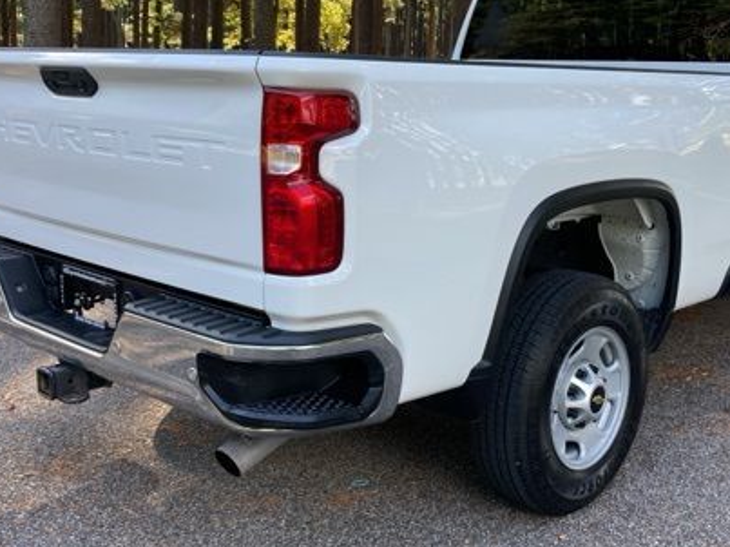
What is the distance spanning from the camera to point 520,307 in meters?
3.18

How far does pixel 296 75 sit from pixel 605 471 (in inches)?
76.8

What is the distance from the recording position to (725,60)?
4478 millimetres

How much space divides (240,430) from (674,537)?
1.60m

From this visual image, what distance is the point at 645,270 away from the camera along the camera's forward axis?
3.88 metres

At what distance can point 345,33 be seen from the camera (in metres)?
42.9

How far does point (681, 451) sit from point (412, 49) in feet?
214

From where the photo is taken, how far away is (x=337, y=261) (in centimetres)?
252

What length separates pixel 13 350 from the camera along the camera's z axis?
5.25 meters

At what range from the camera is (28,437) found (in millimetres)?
4143

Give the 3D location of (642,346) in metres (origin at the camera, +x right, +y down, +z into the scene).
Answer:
(1.05, 0.28, 3.53)

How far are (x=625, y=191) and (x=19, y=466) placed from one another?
258 cm

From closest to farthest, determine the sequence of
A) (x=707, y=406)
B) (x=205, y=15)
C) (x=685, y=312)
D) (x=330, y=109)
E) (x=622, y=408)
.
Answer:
1. (x=330, y=109)
2. (x=622, y=408)
3. (x=707, y=406)
4. (x=685, y=312)
5. (x=205, y=15)

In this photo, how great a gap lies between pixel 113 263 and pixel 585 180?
158cm

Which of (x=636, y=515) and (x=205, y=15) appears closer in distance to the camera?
(x=636, y=515)

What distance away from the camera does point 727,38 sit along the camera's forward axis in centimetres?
445

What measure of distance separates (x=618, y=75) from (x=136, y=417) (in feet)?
8.41

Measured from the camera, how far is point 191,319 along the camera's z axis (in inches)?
106

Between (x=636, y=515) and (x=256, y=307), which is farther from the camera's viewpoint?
(x=636, y=515)

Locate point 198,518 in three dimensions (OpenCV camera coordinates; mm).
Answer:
(-582, 861, 3440)

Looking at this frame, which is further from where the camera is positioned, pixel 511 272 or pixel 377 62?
pixel 511 272

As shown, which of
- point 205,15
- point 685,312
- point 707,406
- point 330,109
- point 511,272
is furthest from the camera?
point 205,15

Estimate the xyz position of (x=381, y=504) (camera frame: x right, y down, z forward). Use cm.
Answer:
(6, 84, 352)
